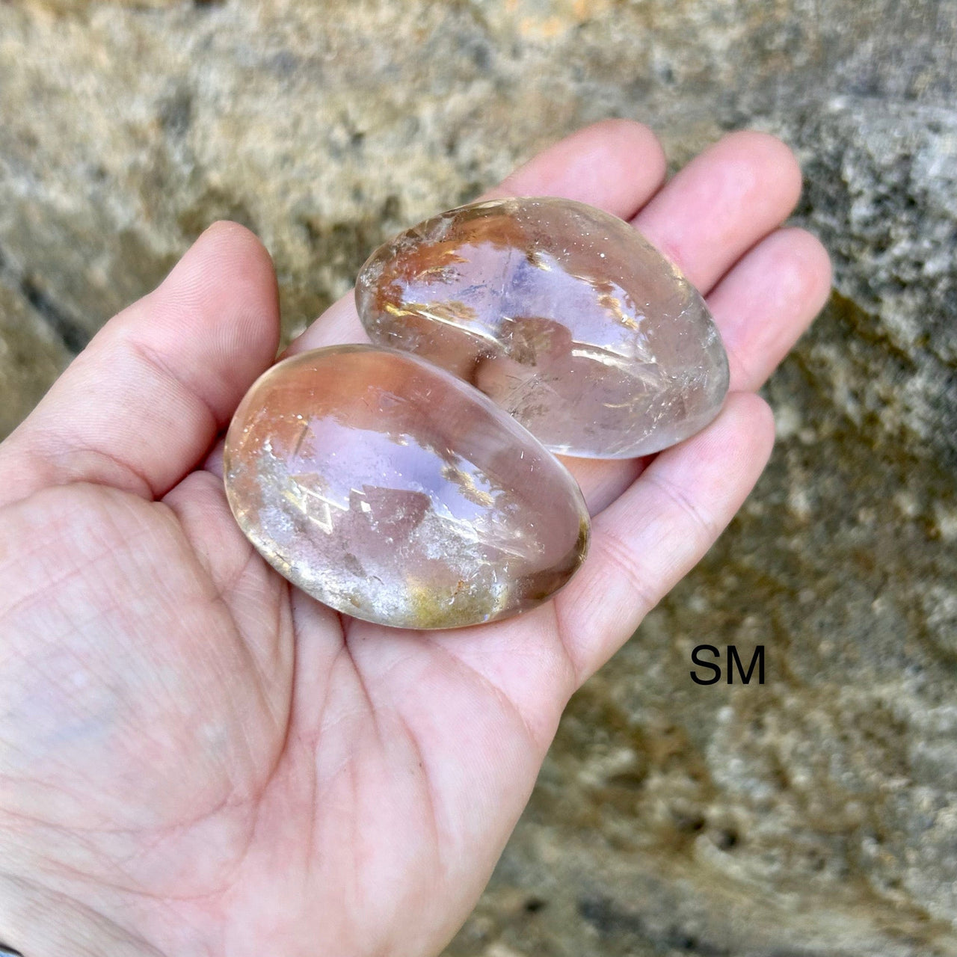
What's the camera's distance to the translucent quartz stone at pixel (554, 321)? approximately 231 mm
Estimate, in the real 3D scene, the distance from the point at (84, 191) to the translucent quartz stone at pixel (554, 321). approximately 123 mm
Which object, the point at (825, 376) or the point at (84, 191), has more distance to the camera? the point at (84, 191)
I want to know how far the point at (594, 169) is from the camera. approximately 257 mm
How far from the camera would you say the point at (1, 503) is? approximately 204 mm
